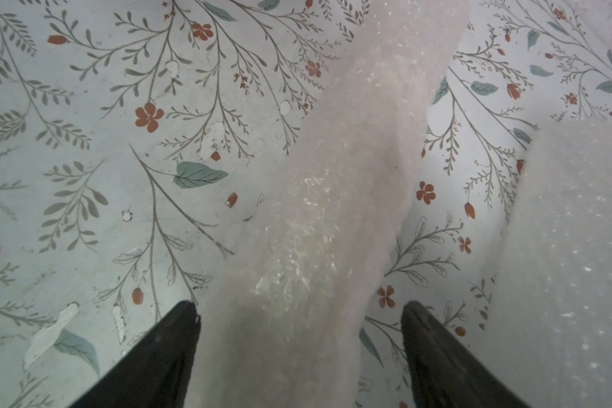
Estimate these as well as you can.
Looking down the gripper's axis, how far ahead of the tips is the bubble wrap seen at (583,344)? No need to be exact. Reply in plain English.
The forward offset of the bubble wrap seen at (583,344) from the gripper's fingertips along the gripper's axis is 19 millimeters.
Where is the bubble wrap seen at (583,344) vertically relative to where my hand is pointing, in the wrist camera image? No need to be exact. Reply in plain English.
The gripper's vertical error to the bubble wrap seen at (583,344), expressed in its own frame, is 43 millimeters down.
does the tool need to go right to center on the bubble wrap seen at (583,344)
yes
